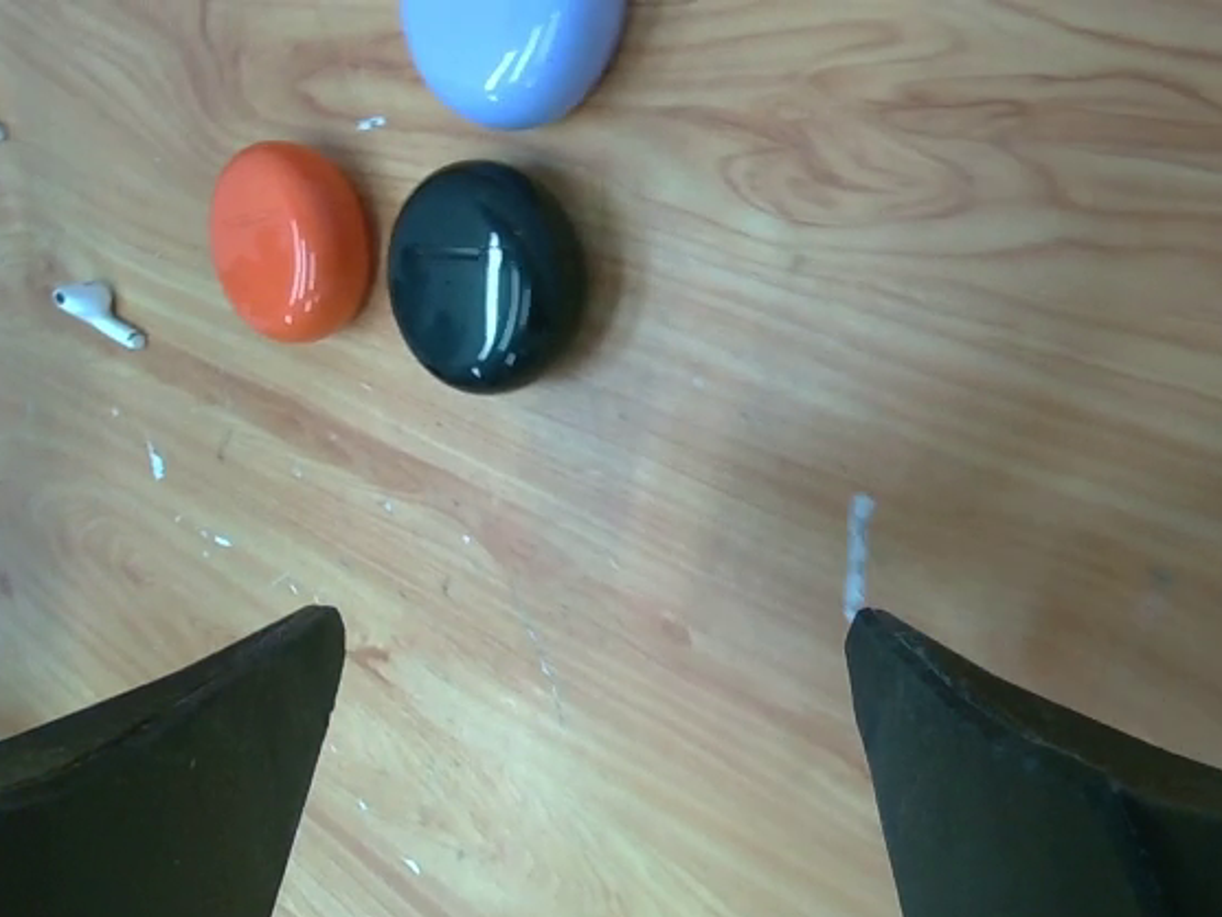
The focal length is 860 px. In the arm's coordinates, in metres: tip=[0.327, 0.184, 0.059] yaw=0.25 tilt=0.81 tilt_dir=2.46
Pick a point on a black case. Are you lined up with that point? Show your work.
Black case: pixel (483, 273)
Where the gripper would land if lowered vertically: (709, 568)
Error right in the picture ≈ -0.041 m
Error up in the picture ≈ 0.062 m
Picture right, in the arm's axes = (cos(yaw), sin(yaw)) = (cos(0.25), sin(0.25)) = (0.969, 0.247)
Picture up, in the arm's axes = (-sin(yaw), cos(yaw)) = (-0.247, 0.969)
Move = error right * picture right + error up * picture up = -0.041 * (0.969, 0.247) + 0.062 * (-0.247, 0.969) = (-0.055, 0.050) m
New position = tip + move = (0.327, 0.184) + (-0.055, 0.050) = (0.272, 0.234) m
Distance to move = sqrt((-0.055)^2 + 0.050^2) = 0.074 m
Lined up (within 0.02 m)? 0.074 >= 0.02, so no
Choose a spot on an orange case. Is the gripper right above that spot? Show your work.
Orange case: pixel (290, 242)
Where the gripper would land if lowered vertically: (709, 568)
Error right in the picture ≈ -0.103 m
Error up in the picture ≈ 0.071 m
Picture right, in the arm's axes = (cos(yaw), sin(yaw)) = (cos(0.25), sin(0.25)) = (0.969, 0.247)
Picture up, in the arm's axes = (-sin(yaw), cos(yaw)) = (-0.247, 0.969)
Move = error right * picture right + error up * picture up = -0.103 * (0.969, 0.247) + 0.071 * (-0.247, 0.969) = (-0.117, 0.043) m
New position = tip + move = (0.327, 0.184) + (-0.117, 0.043) = (0.210, 0.227) m
Distance to move = sqrt((-0.117)^2 + 0.043^2) = 0.125 m
Lined up (within 0.02 m)? 0.125 >= 0.02, so no
